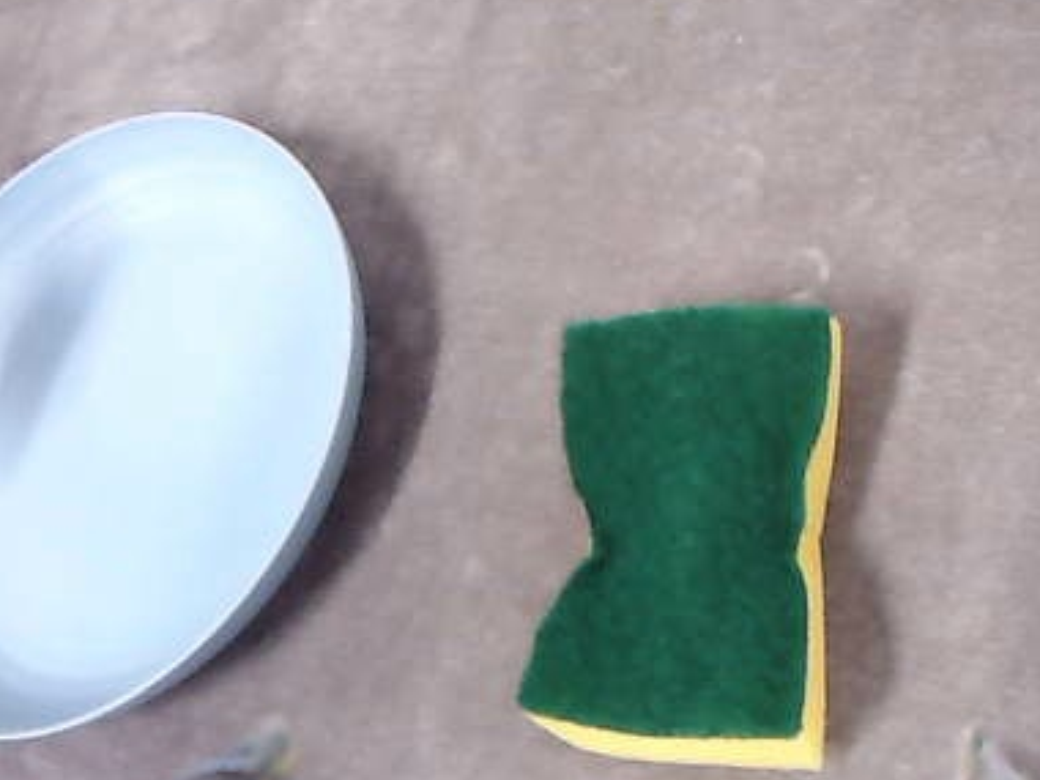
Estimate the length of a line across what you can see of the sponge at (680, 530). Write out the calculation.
Real size ≈ 10.4 cm
Edge pixels: (669, 761), (691, 307)
Size in pixels = √((691 - 669)² + (761 - 307)²) = 455 px
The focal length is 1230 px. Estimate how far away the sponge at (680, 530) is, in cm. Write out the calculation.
Depth = focal length · real size / size in pixels = 1230 · 10.4 / 455 = 28.1 cm
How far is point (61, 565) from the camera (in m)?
0.389
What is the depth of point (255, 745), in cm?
34.4
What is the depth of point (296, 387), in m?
0.369
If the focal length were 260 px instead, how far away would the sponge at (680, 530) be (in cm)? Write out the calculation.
Depth = focal length · real size / size in pixels = 260 · 10.4 / 455 = 5.9 cm
